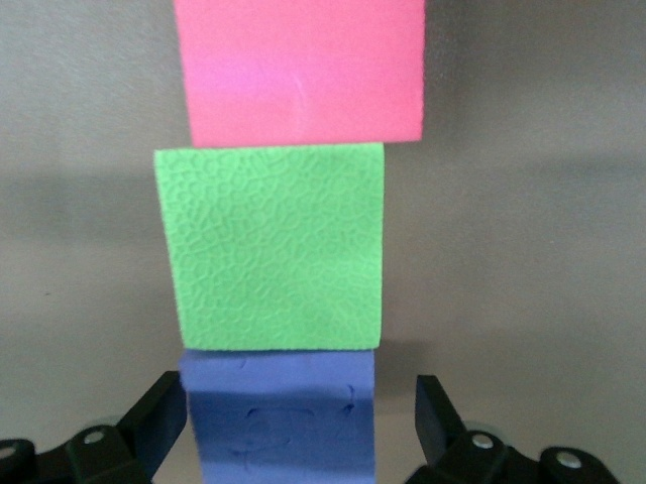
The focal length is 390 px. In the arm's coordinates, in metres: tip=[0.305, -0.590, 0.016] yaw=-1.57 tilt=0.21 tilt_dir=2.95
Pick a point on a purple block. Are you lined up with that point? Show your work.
Purple block: pixel (284, 417)
Going straight down, the gripper lands at: (301, 394)
Gap right in the picture ≈ -0.001 m
Gap up in the picture ≈ 0.020 m (measured parallel to the ground, though from here the point appears below the landing spot)
Picture right, in the arm's axes = (cos(yaw), sin(yaw)) = (cos(-1.57), sin(-1.57)) = (0.001, -1.000)
Picture up, in the arm's axes = (-sin(yaw), cos(yaw)) = (1.000, 0.001)
Move = gap right · picture right + gap up · picture up = -0.001 · (0.001, -1.000) + 0.020 · (1.000, 0.001) = (0.020, 0.001) m
Target = tip + move = (0.305, -0.590) + (0.020, 0.001) = (0.325, -0.589) m
Length of the move = √(0.020² + 0.001²) = 0.02002 m
Lined up (within 0.02 m)? 0.02002 ≥ 0.02, so no
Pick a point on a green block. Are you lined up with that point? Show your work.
Green block: pixel (275, 227)
Going straight down, the gripper lands at: (301, 394)
Gap right in the picture ≈ 0.000 m
Gap up in the picture ≈ 0.081 m
Picture right, in the arm's axes = (cos(yaw), sin(yaw)) = (cos(-1.57), sin(-1.57)) = (0.001, -1.000)
Picture up, in the arm's axes = (-sin(yaw), cos(yaw)) = (1.000, 0.001)
Move = gap right · picture right + gap up · picture up = 0.000 · (0.001, -1.000) + 0.081 · (1.000, 0.001) = (0.081, 0.000) m
Target = tip + move = (0.305, -0.590) + (0.081, 0.000) = (0.386, -0.590) m
Length of the move = √(0.081² + 0.000²) = 0.081 m
Lined up (within 0.02 m)? 0.081 ≥ 0.02, so no
